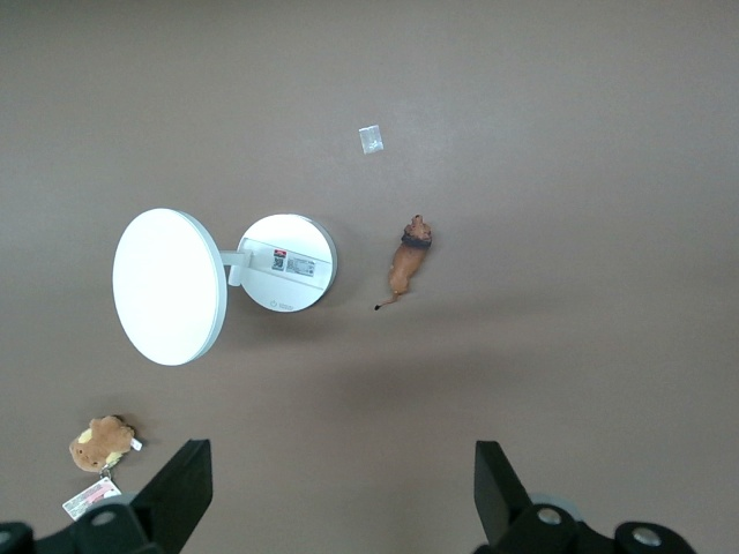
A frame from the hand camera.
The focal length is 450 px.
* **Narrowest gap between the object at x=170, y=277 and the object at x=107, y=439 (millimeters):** 254
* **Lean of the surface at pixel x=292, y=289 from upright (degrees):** 78
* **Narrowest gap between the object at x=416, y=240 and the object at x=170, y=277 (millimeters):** 61
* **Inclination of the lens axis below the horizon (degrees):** 81
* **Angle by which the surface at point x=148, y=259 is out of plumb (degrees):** 72
